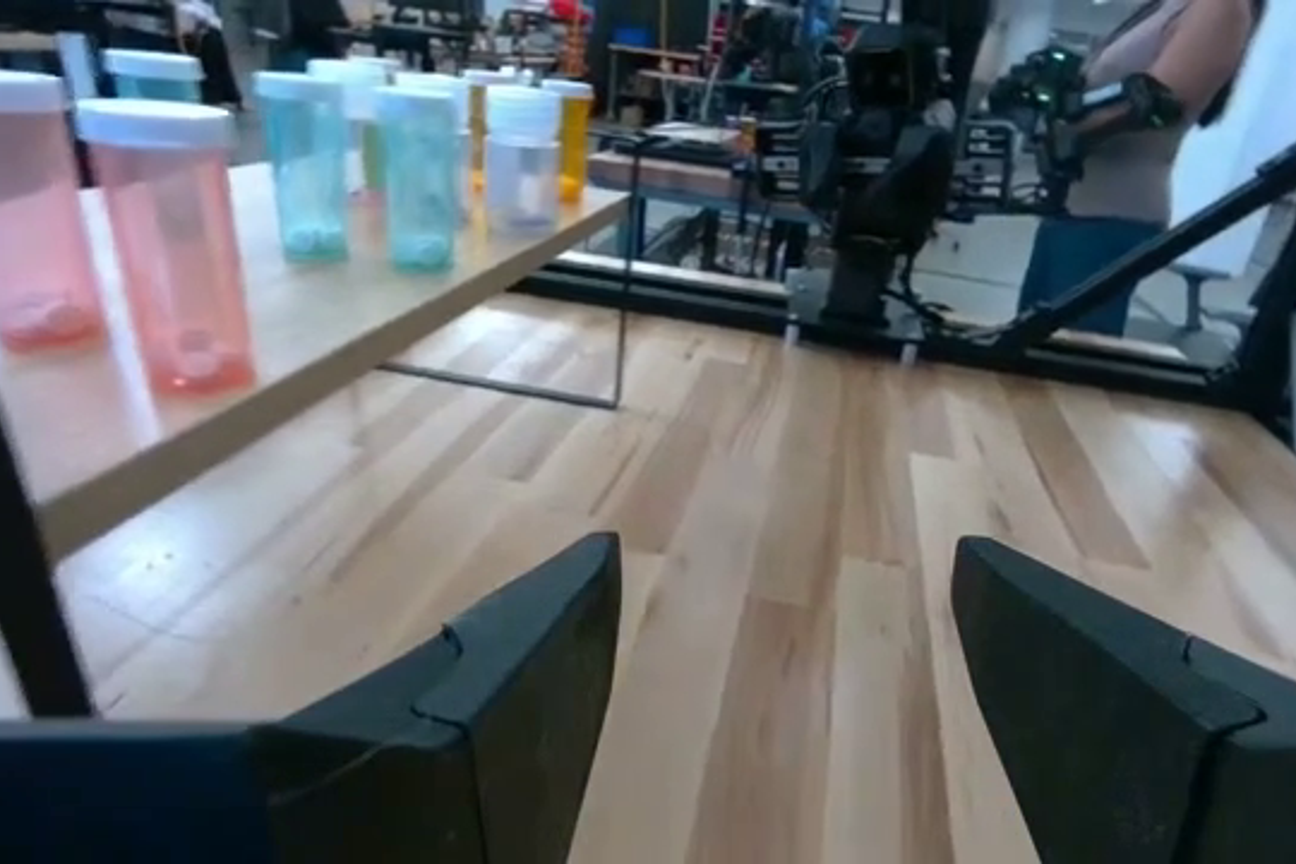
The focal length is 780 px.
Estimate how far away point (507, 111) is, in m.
0.332
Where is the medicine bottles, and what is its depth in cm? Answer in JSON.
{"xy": [174, 241], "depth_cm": 17.2}
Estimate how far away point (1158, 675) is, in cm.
6.7
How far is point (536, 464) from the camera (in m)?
0.460
